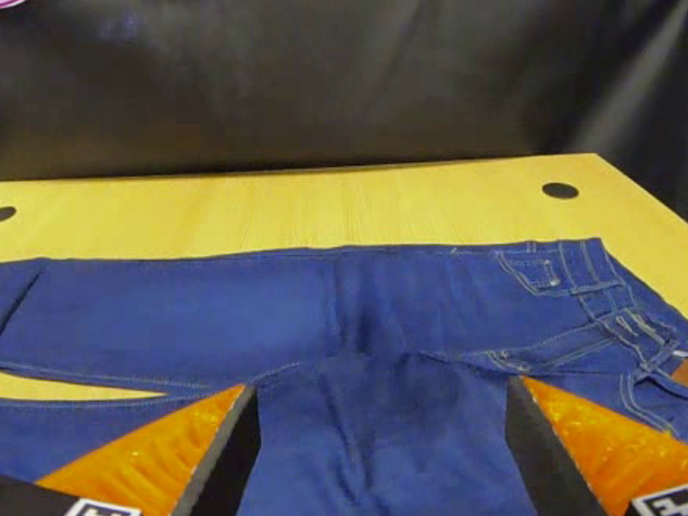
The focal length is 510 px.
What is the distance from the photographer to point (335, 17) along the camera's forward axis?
565 mm

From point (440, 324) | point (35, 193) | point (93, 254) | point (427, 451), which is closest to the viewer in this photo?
point (427, 451)

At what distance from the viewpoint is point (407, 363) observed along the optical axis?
36.2cm

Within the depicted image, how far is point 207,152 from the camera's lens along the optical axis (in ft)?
2.176

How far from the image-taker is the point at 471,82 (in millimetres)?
631

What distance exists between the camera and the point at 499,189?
23.87 inches

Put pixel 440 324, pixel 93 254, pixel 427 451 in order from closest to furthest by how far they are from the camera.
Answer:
pixel 427 451 < pixel 440 324 < pixel 93 254

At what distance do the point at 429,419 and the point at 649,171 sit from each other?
2.332 ft

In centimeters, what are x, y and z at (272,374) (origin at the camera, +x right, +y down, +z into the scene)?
(-5.3, 9.9, 36.4)

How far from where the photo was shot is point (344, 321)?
41.8 centimetres

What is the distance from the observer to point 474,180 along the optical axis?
636 millimetres

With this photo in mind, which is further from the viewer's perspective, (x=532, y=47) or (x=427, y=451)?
(x=532, y=47)

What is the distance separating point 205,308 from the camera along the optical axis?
1.428ft

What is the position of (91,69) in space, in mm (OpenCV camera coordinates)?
(-347, -269, 572)

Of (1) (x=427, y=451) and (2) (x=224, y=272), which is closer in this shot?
(1) (x=427, y=451)

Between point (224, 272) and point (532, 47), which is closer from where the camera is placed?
point (224, 272)

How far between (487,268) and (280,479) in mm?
292

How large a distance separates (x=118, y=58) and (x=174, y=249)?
30.7cm

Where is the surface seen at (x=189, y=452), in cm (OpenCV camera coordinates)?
(-3.8, 5.6, 11.2)

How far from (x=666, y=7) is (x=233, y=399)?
0.882 meters

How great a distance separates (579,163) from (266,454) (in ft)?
2.014

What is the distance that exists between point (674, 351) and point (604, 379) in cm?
7.5

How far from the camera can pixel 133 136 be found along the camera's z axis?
0.639 meters
